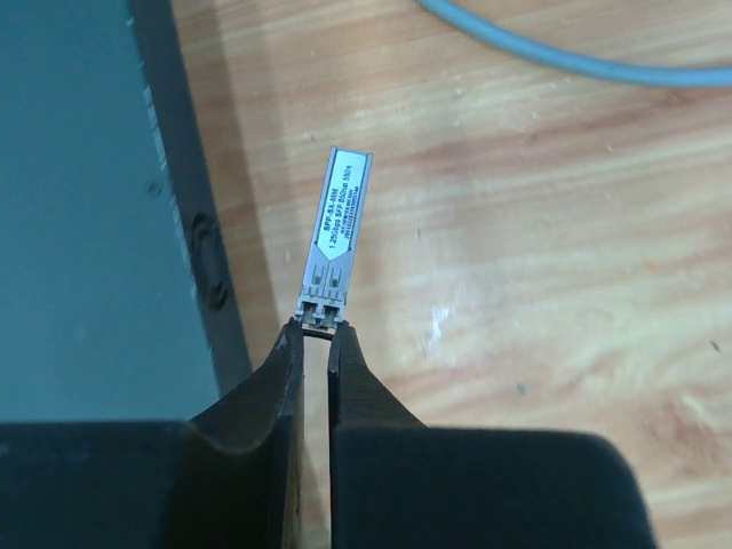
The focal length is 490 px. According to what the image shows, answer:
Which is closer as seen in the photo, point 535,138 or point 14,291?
point 14,291

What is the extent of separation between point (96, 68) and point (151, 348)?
0.310ft

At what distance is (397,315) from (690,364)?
127 millimetres

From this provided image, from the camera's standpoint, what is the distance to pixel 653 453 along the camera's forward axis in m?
0.223

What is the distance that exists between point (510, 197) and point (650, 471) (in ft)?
0.459

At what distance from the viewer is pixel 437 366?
0.709 feet

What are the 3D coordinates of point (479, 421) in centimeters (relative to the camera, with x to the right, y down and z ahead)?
(5.0, 6.5, 22.1)

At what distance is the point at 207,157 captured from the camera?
0.651ft

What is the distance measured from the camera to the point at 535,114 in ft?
0.642

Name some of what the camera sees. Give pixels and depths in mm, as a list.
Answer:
- small silver plug module [334, 235]: 141 mm
- box [0, 206]: 160 mm

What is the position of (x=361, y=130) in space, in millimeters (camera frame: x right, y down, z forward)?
(-2, -57, 196)

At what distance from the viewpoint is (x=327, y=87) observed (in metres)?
0.193

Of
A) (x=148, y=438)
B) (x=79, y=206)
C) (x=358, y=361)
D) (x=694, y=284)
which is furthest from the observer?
(x=694, y=284)

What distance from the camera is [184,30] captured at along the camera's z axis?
7.44 inches

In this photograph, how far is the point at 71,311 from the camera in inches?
6.61

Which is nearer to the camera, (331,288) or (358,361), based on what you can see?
(358,361)

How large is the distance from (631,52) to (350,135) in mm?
112

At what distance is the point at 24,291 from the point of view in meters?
0.166
